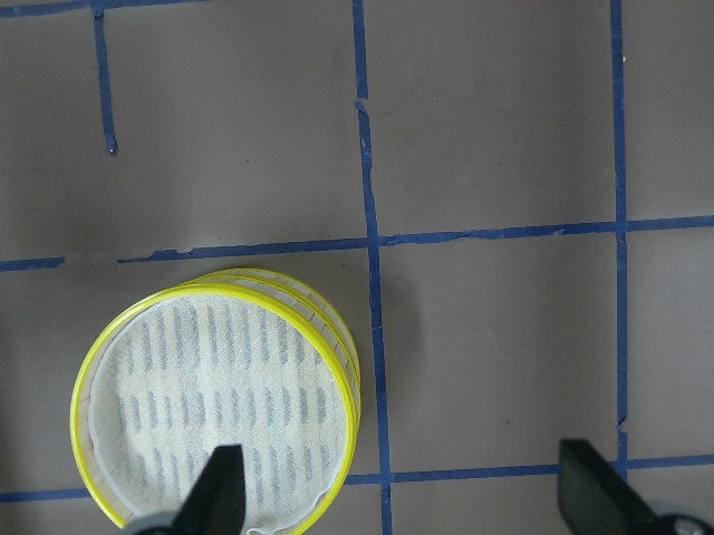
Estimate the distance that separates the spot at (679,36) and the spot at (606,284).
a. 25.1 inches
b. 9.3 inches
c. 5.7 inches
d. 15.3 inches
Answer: b. 9.3 inches
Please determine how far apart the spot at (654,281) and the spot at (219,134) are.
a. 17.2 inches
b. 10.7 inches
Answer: a. 17.2 inches
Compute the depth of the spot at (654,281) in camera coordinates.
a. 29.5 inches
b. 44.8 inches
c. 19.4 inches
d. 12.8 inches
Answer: c. 19.4 inches
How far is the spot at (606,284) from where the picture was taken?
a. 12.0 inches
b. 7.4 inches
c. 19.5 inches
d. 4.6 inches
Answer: c. 19.5 inches
